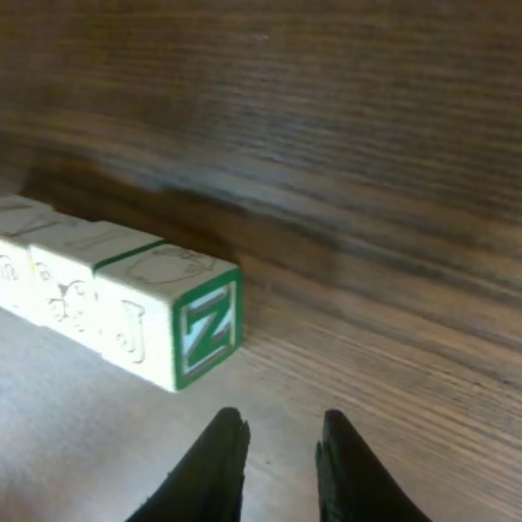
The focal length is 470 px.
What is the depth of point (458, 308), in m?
0.109
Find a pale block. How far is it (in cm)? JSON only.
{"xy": [171, 297], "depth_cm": 11.9}
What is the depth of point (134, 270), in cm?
13.1
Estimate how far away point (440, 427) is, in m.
0.121
